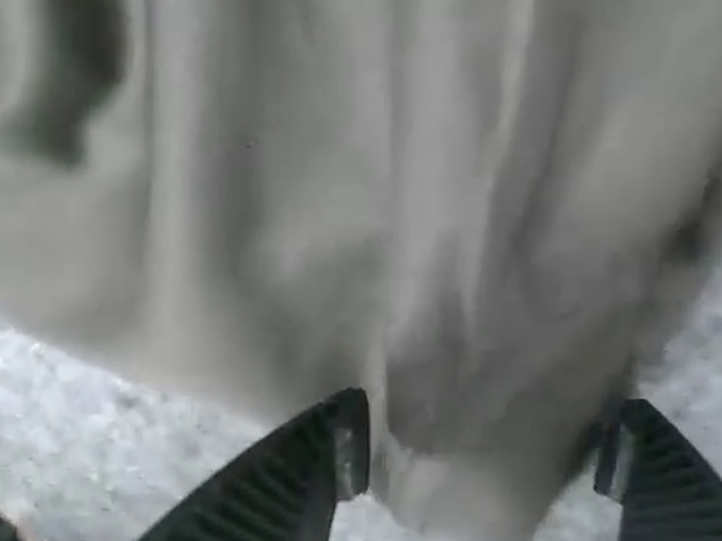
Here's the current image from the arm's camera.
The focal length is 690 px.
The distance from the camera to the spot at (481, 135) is 11 cm.
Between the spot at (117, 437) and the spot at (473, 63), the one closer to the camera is the spot at (473, 63).
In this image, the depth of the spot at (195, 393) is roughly 17 cm.
